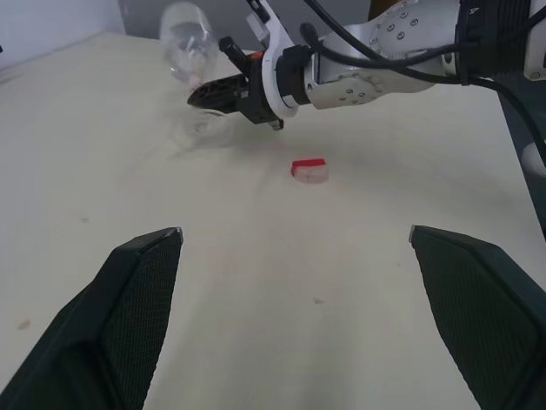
### Tell me the distance from the viewpoint to point (472, 77). [millimetres]
about 247 mm

### How far away from the viewer does the small red cap at (308, 171) sit? [millimetres]
about 345 mm

### How far away from the viewer does point (423, 10) sit? [millimetres]
about 244 mm

### farther from camera: point (256, 100) than point (246, 370)? True or false?
true

### Check: point (258, 164) nearer than 200 mm to camera? True or false?
false

### Range to point (256, 54)? [millimetres]
about 329 mm

### What's the straight distance from the small red cap at (308, 171) over to point (423, 10)? [millimetres]
about 164 mm

